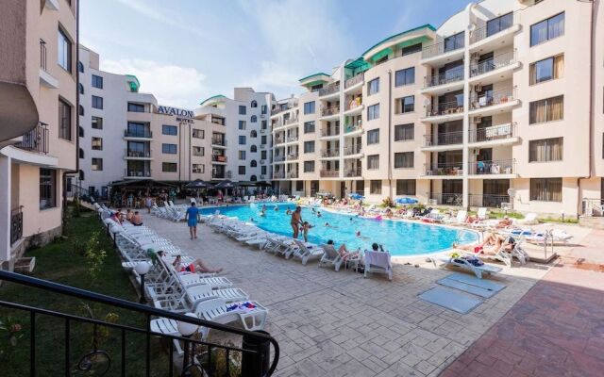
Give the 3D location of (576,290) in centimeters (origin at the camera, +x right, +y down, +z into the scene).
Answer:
(724, 270, 779)

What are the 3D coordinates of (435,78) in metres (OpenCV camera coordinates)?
(13.29, -10.94, 29.36)

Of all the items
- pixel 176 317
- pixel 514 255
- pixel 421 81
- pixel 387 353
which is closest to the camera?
pixel 176 317

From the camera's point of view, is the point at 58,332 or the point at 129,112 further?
the point at 129,112

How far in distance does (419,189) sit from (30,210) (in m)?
29.5

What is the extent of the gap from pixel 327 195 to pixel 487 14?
82.8ft

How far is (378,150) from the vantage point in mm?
33062

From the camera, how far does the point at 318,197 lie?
40906 millimetres

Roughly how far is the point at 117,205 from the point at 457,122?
35.2 meters

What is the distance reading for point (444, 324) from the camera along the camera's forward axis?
596 centimetres

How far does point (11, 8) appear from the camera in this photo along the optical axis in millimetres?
2145

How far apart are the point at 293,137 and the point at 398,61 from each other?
2156cm

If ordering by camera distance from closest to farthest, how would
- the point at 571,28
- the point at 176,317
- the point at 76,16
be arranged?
the point at 176,317
the point at 76,16
the point at 571,28

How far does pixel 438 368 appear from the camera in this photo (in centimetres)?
457

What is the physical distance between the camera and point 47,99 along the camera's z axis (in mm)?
11047

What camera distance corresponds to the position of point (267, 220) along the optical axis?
83.2ft

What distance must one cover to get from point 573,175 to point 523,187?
12.0 ft

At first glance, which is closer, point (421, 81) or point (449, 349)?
point (449, 349)

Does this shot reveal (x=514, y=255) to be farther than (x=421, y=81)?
No

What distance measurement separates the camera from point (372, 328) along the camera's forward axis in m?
5.75

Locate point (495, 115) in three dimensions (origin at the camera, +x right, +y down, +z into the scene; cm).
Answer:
(1708, -644, 2598)

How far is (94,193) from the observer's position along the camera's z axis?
36188 millimetres

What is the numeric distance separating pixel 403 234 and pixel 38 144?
18443 millimetres
